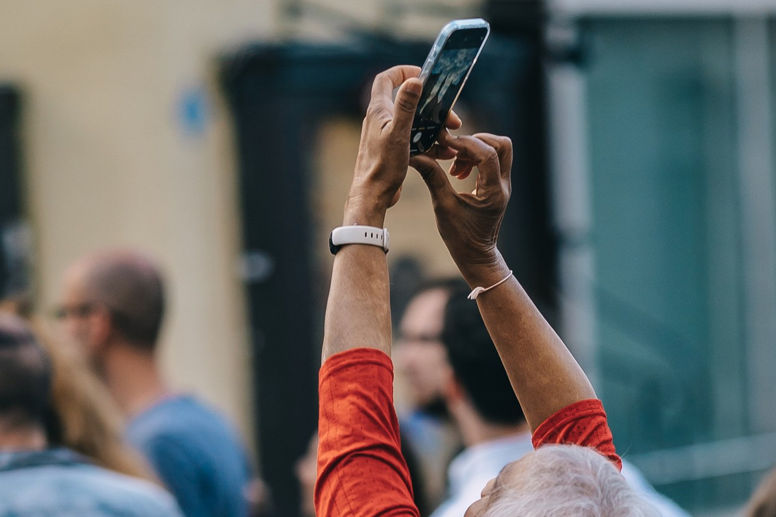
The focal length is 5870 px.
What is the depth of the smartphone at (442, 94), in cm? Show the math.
Edge pixels: (479, 18), (412, 155)
Actual size across the view ≈ 15.6 cm
Apparent size = √((479 - 412)² + (155 - 18)²) = 153 px
Distance from the camera = focal length · actual size / apparent size = 5870 · 15.6 / 153 = 598.5 cm
